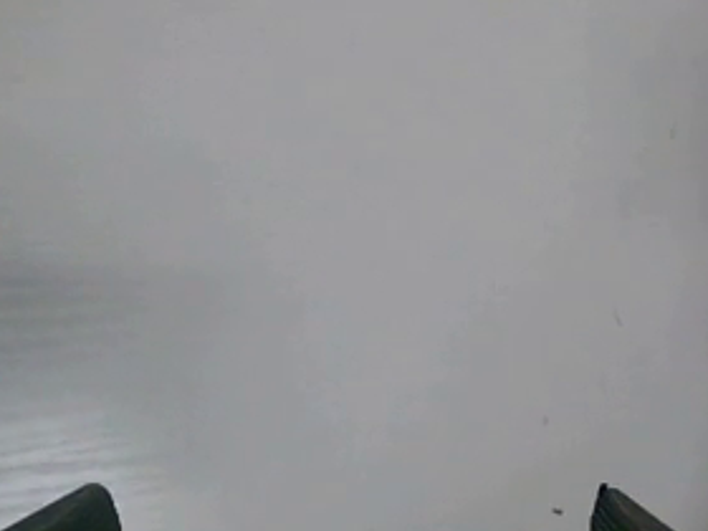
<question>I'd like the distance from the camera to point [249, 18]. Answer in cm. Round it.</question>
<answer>29 centimetres</answer>
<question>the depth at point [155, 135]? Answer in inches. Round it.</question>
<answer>11 inches</answer>
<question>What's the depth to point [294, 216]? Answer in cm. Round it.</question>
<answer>32 centimetres</answer>
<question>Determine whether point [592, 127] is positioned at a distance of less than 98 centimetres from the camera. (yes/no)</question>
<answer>Yes</answer>
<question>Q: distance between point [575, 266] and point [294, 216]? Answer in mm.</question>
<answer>188 millimetres</answer>
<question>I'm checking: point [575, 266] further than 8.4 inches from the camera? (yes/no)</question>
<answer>Yes</answer>
